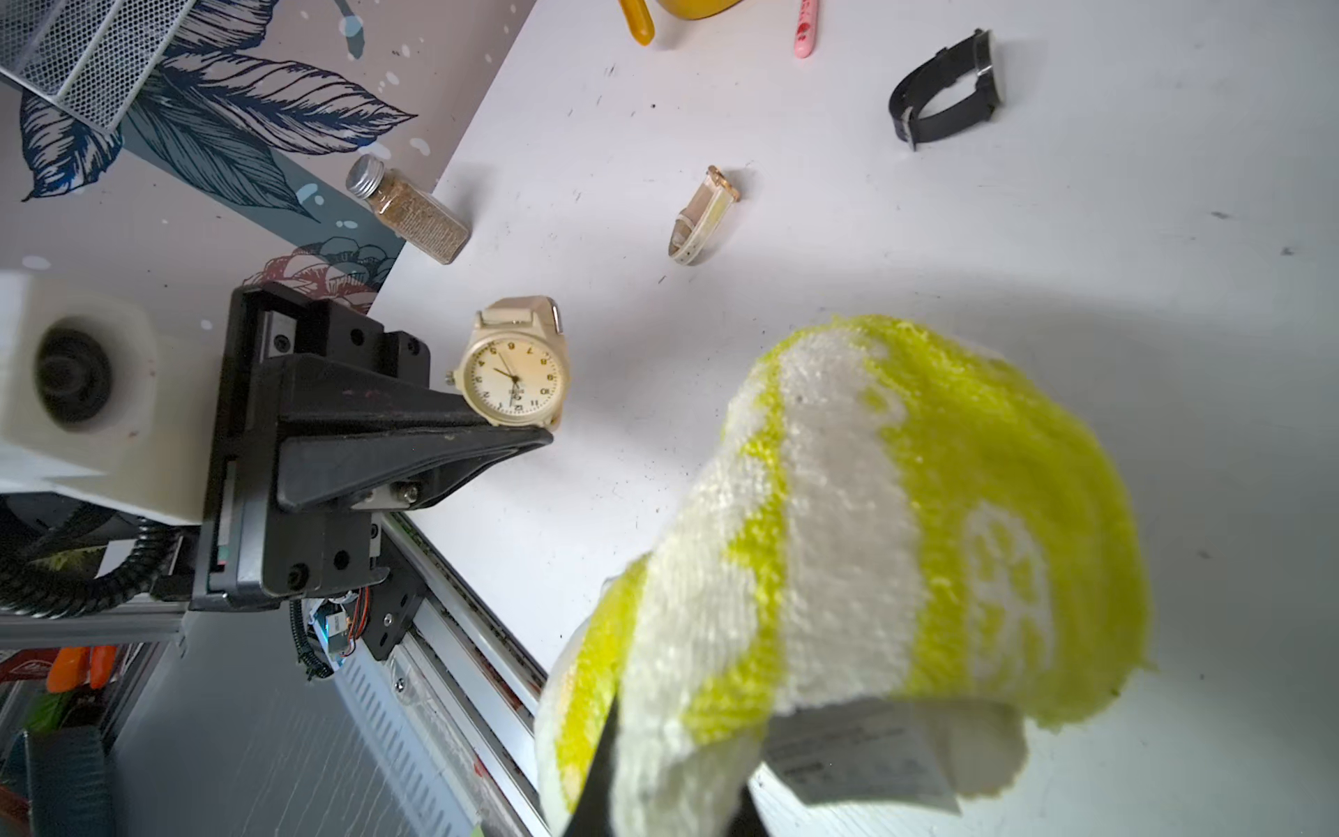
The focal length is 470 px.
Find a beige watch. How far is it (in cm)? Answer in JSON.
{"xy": [509, 376], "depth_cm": 14.5}
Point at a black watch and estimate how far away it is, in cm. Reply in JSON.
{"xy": [964, 59], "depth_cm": 29.9}
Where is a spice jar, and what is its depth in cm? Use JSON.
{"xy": [402, 204], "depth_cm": 49.2}
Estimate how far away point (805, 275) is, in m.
0.328
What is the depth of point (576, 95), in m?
0.535
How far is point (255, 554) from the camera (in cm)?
14.0
